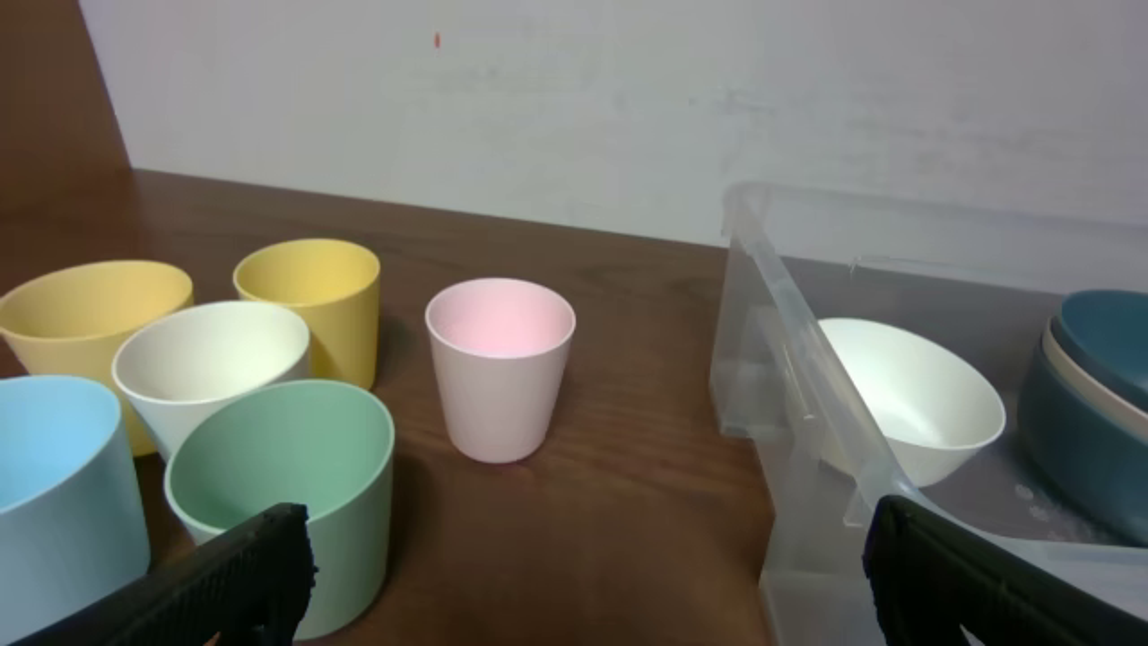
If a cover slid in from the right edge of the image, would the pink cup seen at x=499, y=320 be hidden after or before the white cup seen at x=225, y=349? Before
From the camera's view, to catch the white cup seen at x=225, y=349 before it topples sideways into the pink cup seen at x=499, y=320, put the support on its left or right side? Right
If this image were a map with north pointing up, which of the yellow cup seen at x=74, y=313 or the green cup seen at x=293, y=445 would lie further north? The yellow cup
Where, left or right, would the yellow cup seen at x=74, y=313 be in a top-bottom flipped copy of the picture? Left
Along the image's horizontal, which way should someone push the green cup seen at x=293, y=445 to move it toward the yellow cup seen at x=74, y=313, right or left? Left
